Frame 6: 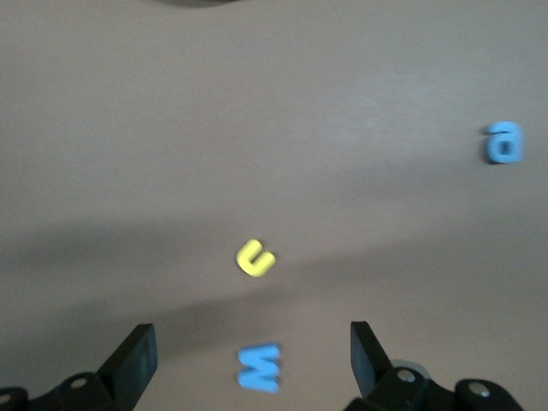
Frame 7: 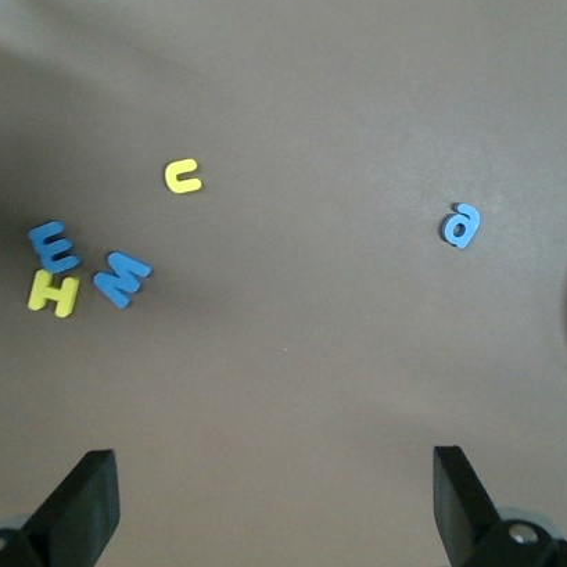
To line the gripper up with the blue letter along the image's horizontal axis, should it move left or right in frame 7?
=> left
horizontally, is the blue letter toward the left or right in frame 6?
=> right
